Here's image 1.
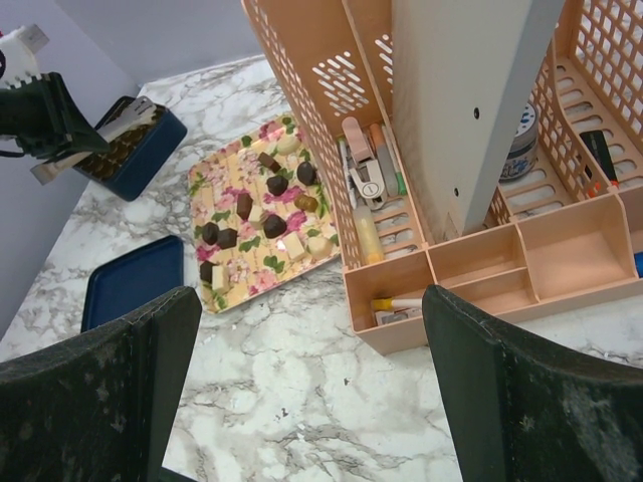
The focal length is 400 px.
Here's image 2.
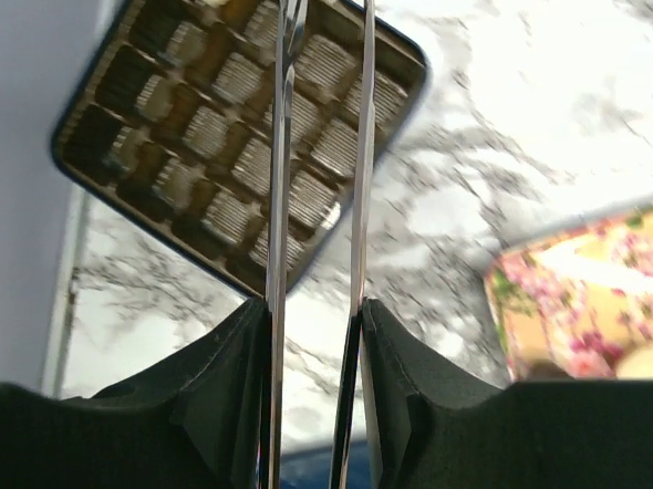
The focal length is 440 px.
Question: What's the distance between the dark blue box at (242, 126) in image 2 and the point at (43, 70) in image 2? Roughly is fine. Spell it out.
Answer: fifteen centimetres

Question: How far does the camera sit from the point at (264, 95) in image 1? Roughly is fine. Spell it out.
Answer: seventy-two centimetres

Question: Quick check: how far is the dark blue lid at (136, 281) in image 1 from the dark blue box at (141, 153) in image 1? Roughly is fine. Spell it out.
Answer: twenty-four centimetres

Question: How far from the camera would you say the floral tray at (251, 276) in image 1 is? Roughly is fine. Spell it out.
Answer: fifty-four centimetres

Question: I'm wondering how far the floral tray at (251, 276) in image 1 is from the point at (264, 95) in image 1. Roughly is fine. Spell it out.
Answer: thirty-seven centimetres

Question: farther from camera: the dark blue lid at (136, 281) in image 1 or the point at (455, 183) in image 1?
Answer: the dark blue lid at (136, 281) in image 1

